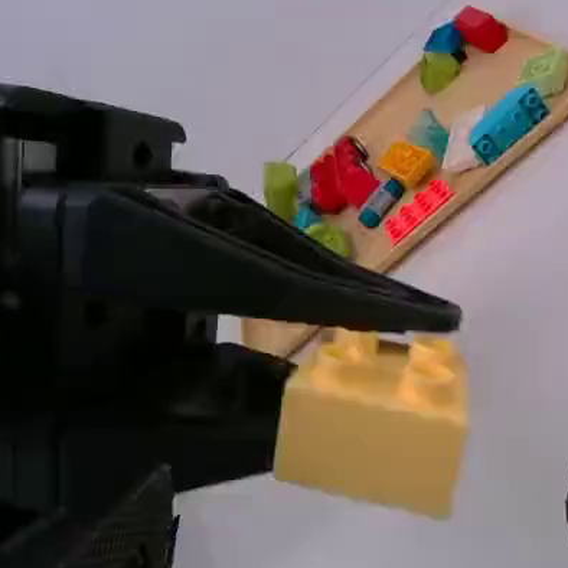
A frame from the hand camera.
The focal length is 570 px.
- the yellow block near (407,163) from gripper fingertips (inches): 16.7
